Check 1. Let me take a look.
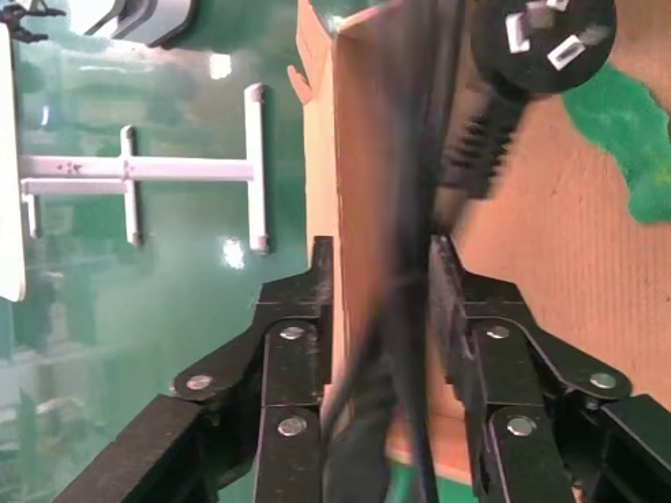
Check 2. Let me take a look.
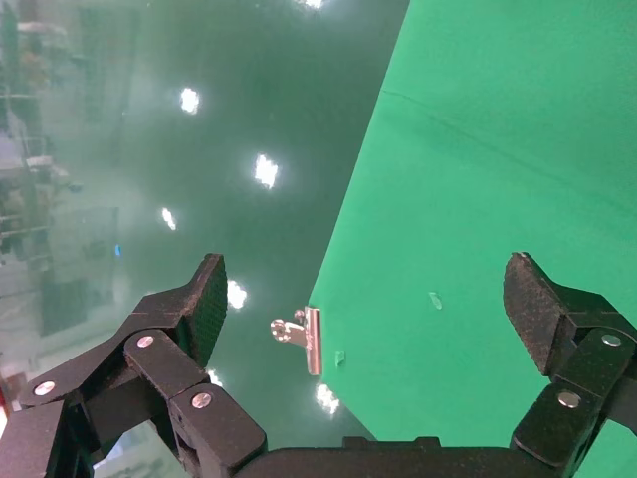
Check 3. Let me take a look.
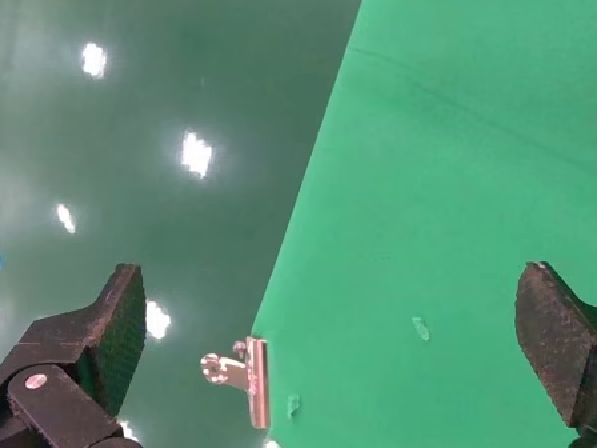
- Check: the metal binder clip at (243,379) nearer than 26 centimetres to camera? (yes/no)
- no
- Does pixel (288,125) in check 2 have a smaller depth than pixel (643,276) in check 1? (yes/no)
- no
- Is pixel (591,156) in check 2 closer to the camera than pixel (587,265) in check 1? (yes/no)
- yes
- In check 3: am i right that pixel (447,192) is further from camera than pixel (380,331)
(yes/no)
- no
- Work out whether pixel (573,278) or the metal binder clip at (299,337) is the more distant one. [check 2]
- the metal binder clip at (299,337)
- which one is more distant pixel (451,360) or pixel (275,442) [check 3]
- pixel (275,442)
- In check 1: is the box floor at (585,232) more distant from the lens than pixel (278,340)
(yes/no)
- yes
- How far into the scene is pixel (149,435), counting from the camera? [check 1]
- 9.5 centimetres
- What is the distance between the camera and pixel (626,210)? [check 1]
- 26.4 centimetres
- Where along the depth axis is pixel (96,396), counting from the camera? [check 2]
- 9.6 centimetres
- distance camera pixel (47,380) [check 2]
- 9.7 centimetres
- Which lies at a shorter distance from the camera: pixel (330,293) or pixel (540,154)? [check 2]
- pixel (540,154)
